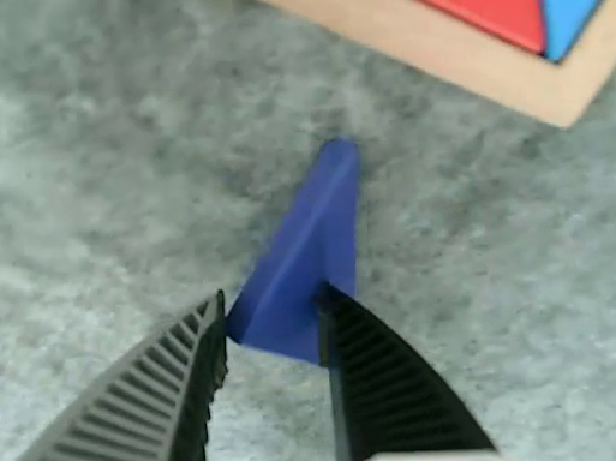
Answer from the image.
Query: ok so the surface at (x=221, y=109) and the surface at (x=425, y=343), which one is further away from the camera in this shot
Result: The surface at (x=425, y=343)
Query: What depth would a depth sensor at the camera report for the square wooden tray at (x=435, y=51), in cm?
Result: 9.6 centimetres
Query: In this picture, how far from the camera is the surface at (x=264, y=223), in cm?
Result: 12.0 centimetres
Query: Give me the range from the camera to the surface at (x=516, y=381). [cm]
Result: 16.0 centimetres
